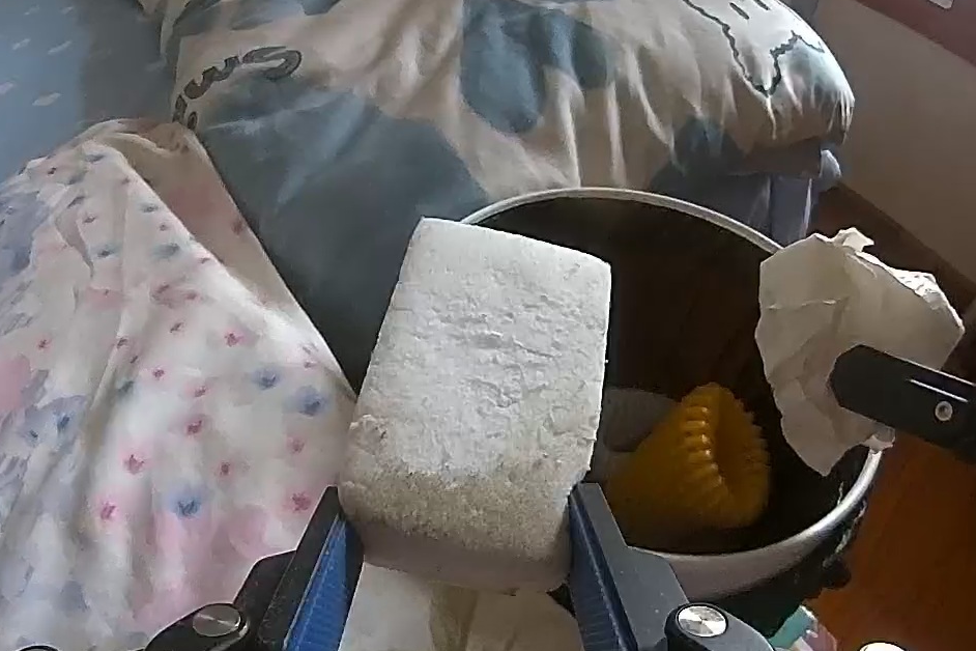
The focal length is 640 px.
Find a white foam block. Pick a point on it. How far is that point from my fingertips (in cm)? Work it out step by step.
Where the fingertips would meet: at (455, 507), depth ≈ 13.1 cm
White foam block: at (488, 406), depth ≈ 12.2 cm
Forward = object depth − fingertip depth = 12.2 − 13.1 = -0.9 cm
Right of the fingertips ≈ 0.6 cm
Down from the fingertips ≈ -2.2 cm
Straight-line distance = √(forward² + right² + down²) = √((-0.9)² + 0.6² + (-2.2)²) = 2.5 cm
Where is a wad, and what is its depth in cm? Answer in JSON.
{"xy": [838, 333], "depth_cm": 15.8}
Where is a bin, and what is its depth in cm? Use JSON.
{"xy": [745, 567], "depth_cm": 17.4}
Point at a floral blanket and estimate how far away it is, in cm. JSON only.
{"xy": [0, 386], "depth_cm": 22.8}
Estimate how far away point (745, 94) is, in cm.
42.9
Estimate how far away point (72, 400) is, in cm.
22.5
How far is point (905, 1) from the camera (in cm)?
103.2
